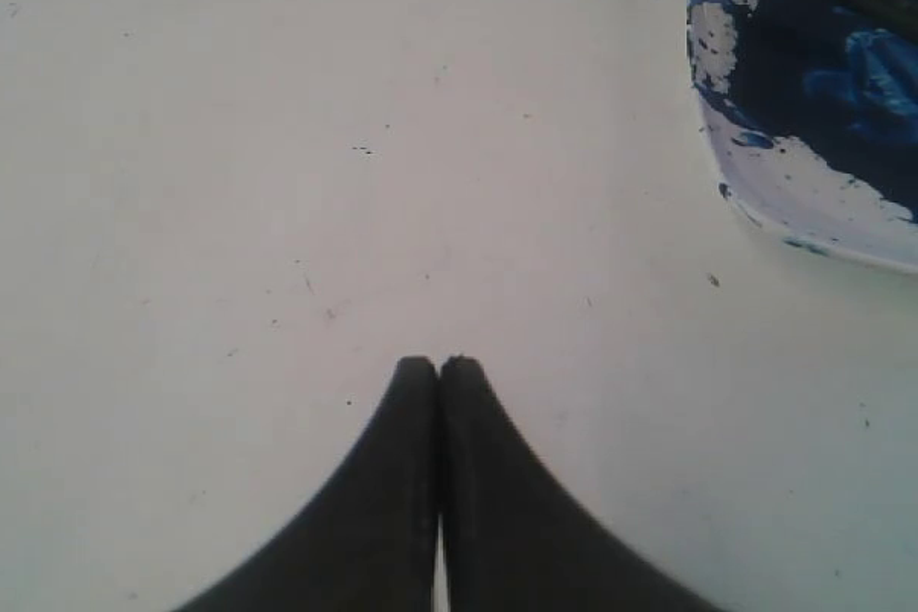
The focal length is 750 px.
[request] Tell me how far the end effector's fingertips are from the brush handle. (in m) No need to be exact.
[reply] ~0.26 meters
